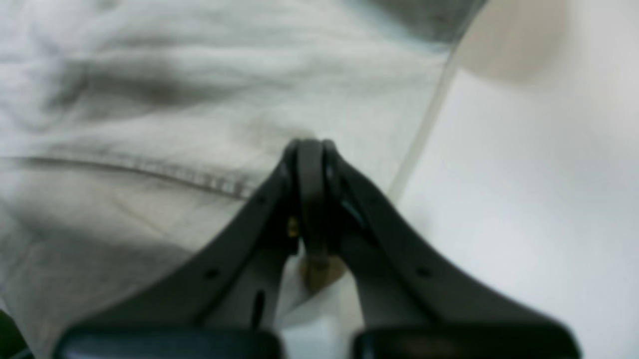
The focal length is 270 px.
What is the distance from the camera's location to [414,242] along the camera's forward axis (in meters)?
0.07

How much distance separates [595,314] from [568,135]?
8.8 cm

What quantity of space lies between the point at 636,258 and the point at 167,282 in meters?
0.19

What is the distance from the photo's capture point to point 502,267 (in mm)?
134

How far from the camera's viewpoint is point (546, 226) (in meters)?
0.13

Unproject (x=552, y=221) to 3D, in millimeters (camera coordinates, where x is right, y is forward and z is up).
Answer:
(112, 131, -20)

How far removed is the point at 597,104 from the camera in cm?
12.5

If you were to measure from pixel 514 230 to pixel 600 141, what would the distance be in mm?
56

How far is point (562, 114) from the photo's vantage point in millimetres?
127

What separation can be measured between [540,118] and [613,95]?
32 mm

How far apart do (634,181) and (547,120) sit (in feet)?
0.15

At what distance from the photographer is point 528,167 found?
0.428 feet

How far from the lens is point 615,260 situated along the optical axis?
0.13 m

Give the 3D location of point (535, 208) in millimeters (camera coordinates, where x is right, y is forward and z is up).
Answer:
(104, 131, -14)

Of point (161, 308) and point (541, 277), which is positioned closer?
point (161, 308)

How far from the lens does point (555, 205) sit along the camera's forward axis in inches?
5.13

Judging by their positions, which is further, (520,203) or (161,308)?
(520,203)

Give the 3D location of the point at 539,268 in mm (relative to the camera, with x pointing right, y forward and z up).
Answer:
(107, 133, -43)

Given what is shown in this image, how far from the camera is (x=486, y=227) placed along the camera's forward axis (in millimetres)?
134

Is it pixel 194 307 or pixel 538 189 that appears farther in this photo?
pixel 538 189
